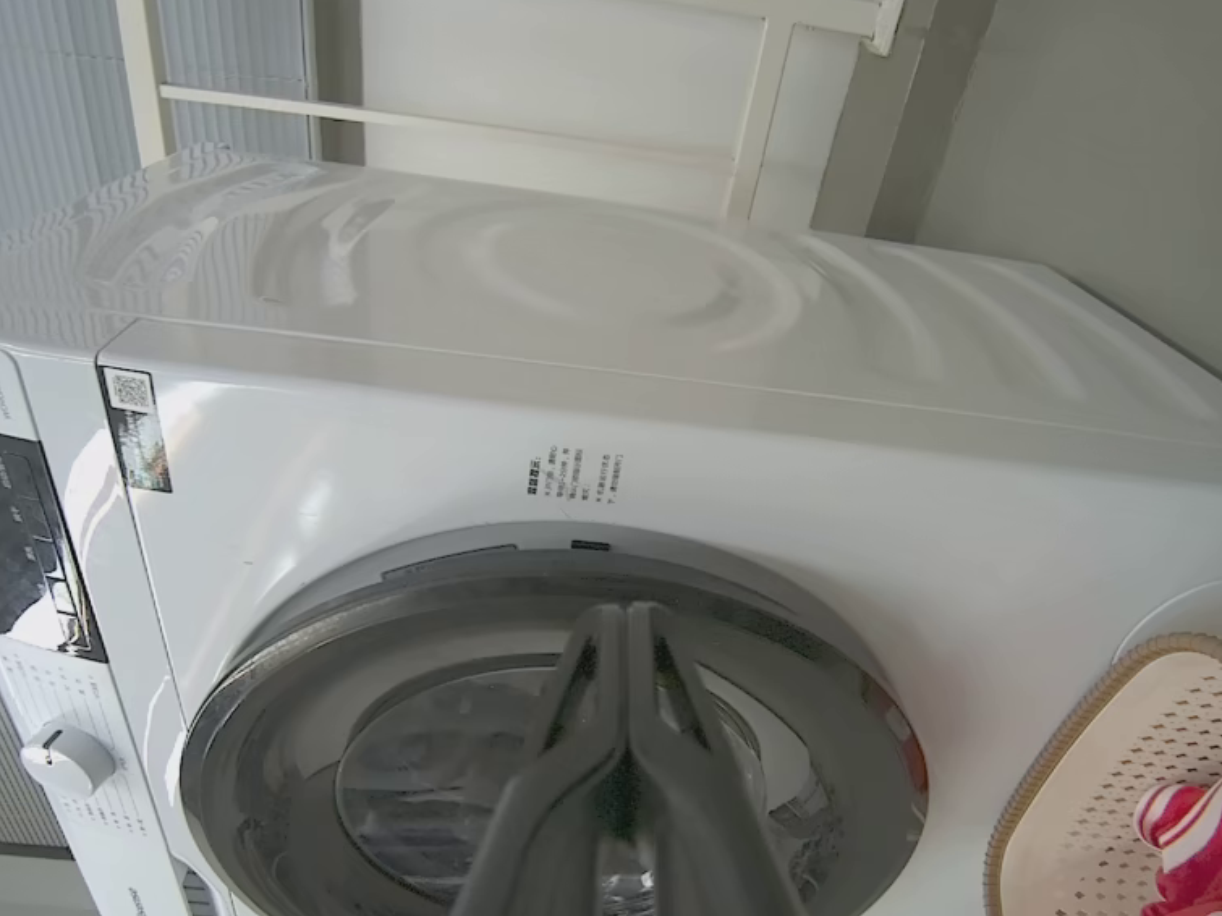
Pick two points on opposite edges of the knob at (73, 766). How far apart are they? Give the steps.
Real size ≈ 5.5 cm
Edge pixels: (38, 731), (96, 788)
Size in pixels = √((96 - 38)² + (788 - 731)²) = 81 px
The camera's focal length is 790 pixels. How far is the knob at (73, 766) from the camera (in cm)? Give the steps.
Distance from the camera = focal length · real size / size in pixels = 790 · 5.5 / 81 = 53.6 cm
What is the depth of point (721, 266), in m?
0.675
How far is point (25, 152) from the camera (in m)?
1.174
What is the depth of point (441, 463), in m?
0.412
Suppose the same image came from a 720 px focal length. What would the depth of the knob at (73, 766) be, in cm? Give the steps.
Distance from the camera = focal length · real size / size in pixels = 720 · 5.5 / 81 = 48.9 cm
